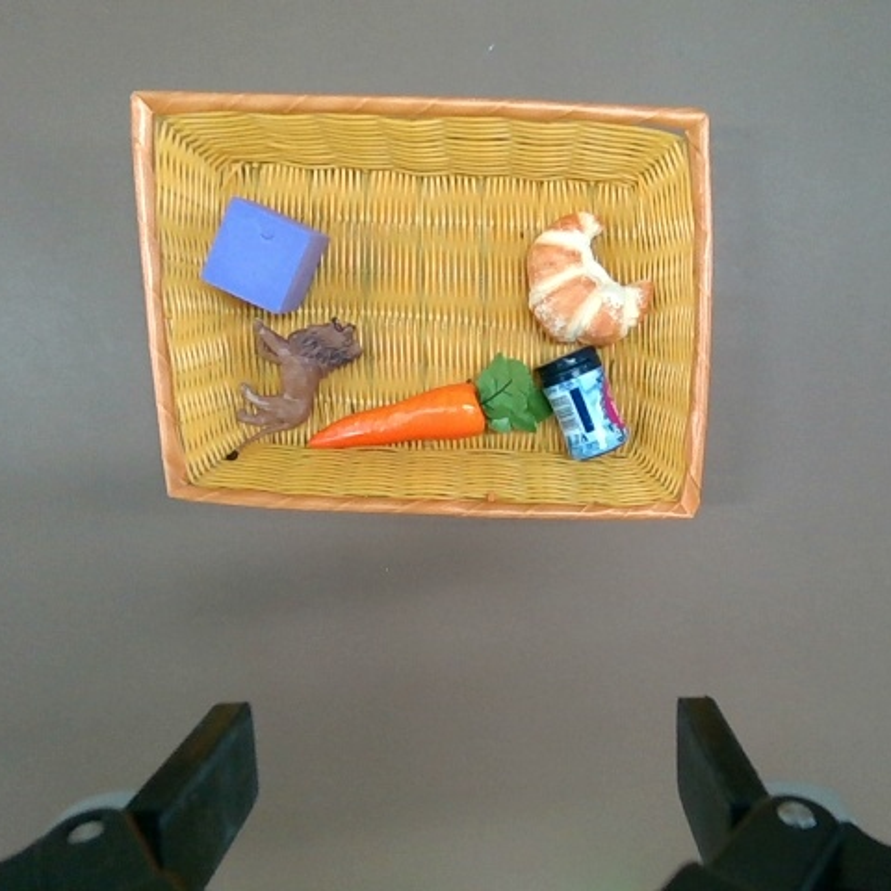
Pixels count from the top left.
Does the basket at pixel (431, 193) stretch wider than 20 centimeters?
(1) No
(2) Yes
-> (2) Yes
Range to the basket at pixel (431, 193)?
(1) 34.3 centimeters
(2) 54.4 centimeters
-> (2) 54.4 centimeters
